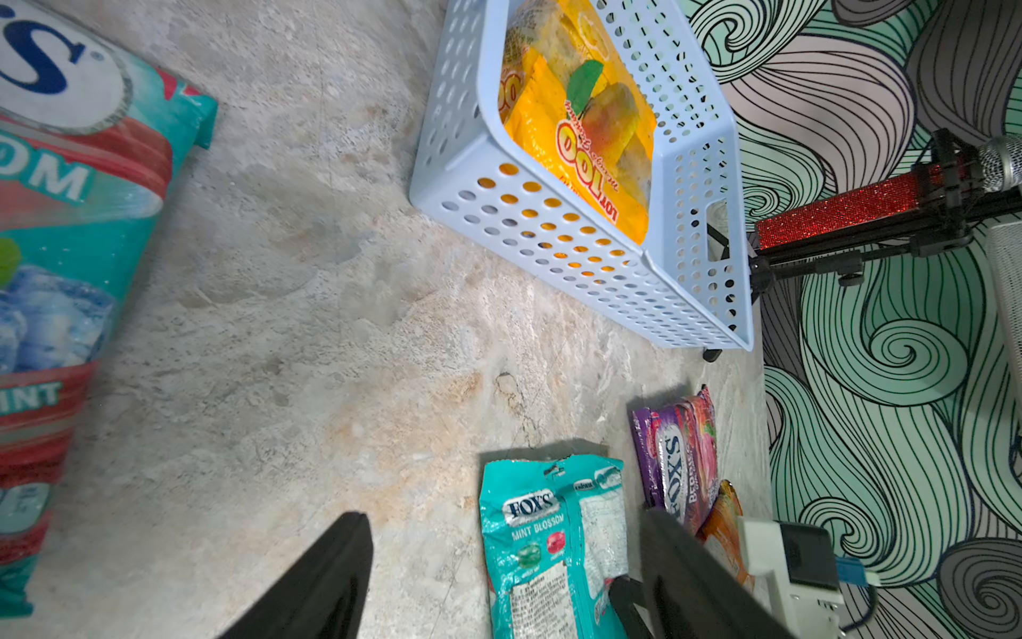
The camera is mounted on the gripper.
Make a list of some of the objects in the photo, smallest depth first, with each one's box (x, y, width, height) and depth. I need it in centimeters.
1. yellow candy bag: [499, 0, 157, 244], 22.8 cm
2. teal candy bag: [480, 455, 148, 184], 23.0 cm
3. purple candy bag: [632, 408, 32, 99], 32.2 cm
4. purple candy bag: [654, 405, 43, 118], 33.1 cm
5. orange candy bag: [696, 480, 59, 112], 38.2 cm
6. light blue plastic basket: [409, 0, 345, 350], 39.2 cm

